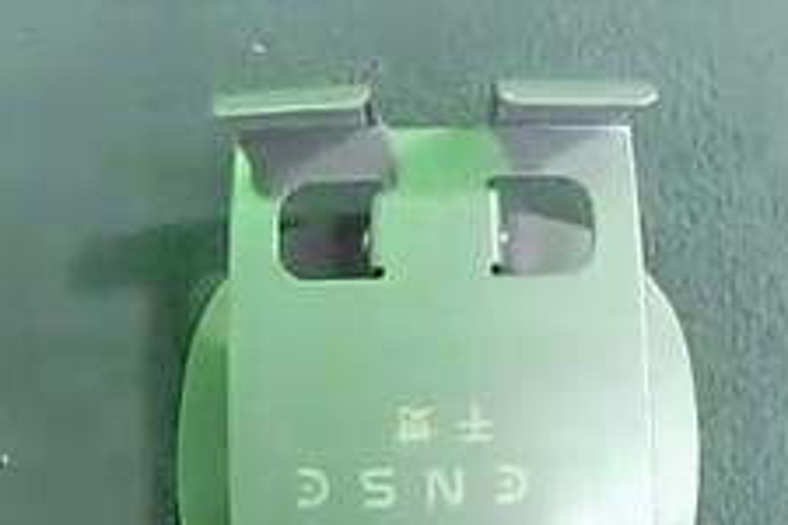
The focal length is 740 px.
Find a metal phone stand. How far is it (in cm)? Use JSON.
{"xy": [432, 435], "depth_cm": 9.7}
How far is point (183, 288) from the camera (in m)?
0.119
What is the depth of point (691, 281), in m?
0.120
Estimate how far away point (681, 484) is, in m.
0.114
